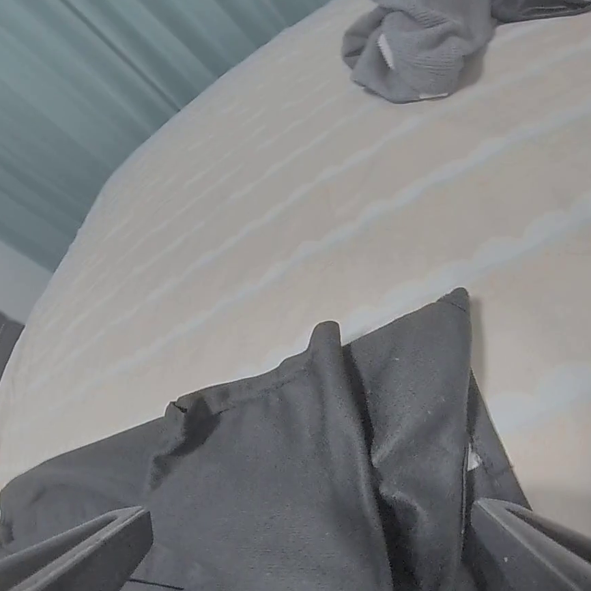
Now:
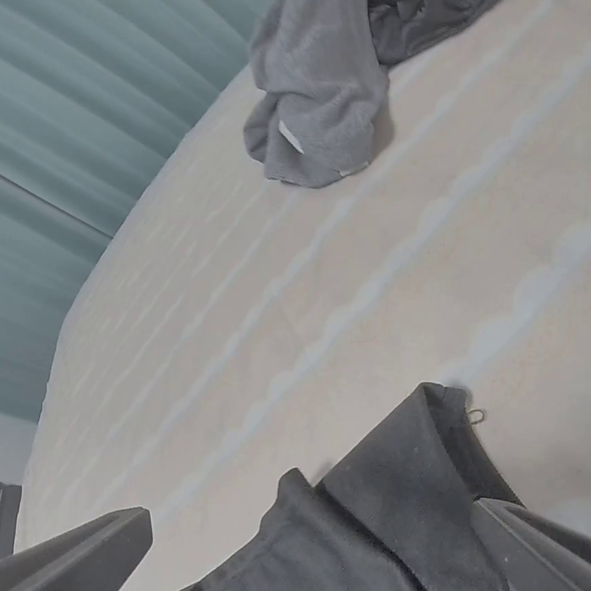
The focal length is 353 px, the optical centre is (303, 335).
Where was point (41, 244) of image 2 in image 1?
[110, 97]
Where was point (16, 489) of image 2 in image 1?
[18, 325]
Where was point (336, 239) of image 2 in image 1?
[396, 147]
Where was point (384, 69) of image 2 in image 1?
[493, 23]
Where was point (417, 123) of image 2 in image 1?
[503, 75]
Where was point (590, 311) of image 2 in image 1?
[585, 255]
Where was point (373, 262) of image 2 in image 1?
[421, 172]
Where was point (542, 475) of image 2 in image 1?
[498, 365]
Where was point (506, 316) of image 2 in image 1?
[514, 239]
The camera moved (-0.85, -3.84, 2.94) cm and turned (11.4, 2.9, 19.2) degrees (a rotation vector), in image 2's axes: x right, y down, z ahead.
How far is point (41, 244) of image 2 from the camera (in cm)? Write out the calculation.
Match in image 1: (110, 97)
Lens distortion: too large to triangulate
Estimated depth ≈ 132.7 cm
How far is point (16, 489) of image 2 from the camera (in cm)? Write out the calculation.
Match in image 1: (18, 325)
Lens distortion: too large to triangulate
Estimated depth ≈ 175.0 cm
